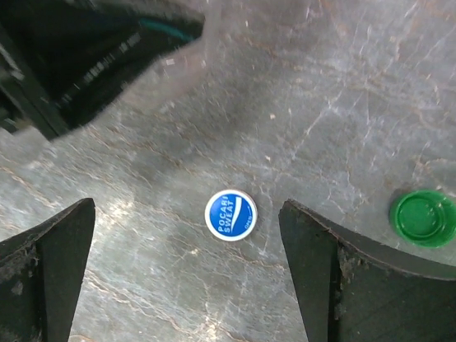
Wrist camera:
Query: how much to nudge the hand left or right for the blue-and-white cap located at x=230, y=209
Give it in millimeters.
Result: Right by 24 millimeters.
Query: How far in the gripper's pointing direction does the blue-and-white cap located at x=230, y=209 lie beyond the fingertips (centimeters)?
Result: 1.7 centimeters.
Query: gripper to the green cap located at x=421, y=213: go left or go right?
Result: Right.
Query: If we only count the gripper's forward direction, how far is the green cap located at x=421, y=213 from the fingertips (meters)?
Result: 0.010 meters.
